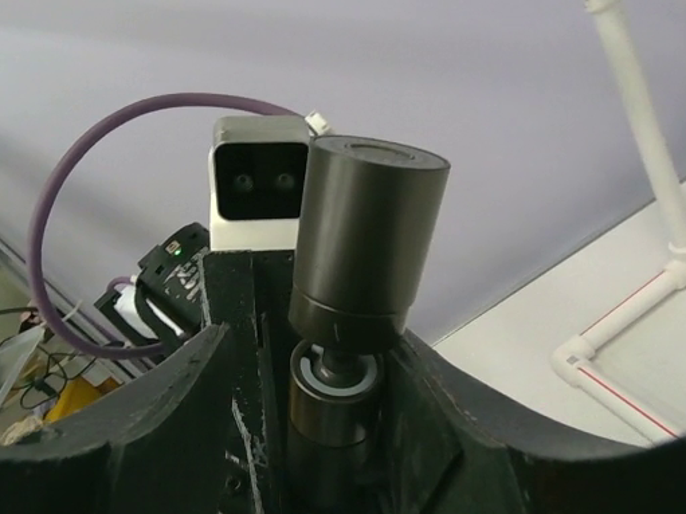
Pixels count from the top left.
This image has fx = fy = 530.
Measured from the camera, point [198, 75] is 25.9 in away.
The z-distance from the camera to point [435, 506] is 3.4 in.
The distance from the camera to point [560, 109] is 30.0 in.
